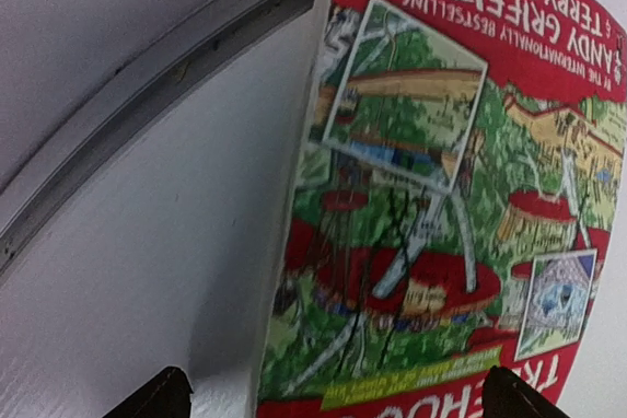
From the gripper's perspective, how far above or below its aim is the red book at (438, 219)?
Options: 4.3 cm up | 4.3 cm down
4.3 cm up
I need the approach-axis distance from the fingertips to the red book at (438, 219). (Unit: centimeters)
1.8 cm
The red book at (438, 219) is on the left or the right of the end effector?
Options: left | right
right
